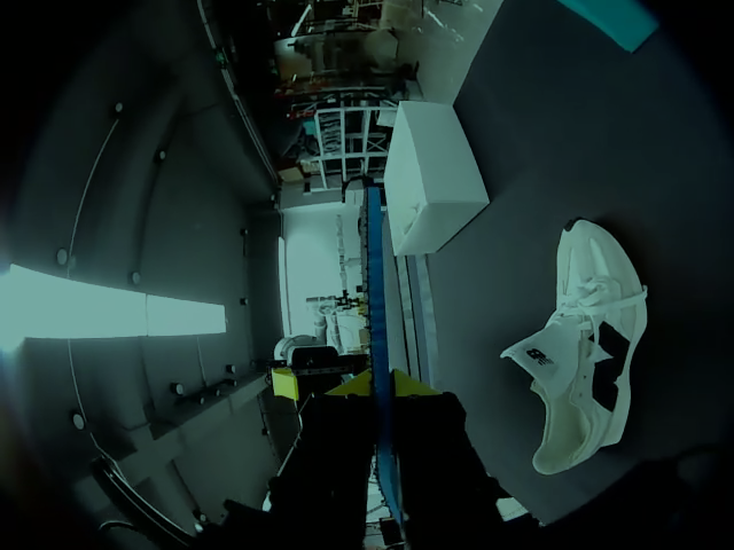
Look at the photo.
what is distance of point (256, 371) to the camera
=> 4.18 m.
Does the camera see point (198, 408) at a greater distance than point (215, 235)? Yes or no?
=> No.
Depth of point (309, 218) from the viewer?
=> 4.97 m.
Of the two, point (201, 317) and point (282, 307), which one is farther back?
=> Point (282, 307).
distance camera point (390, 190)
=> 0.79 m.
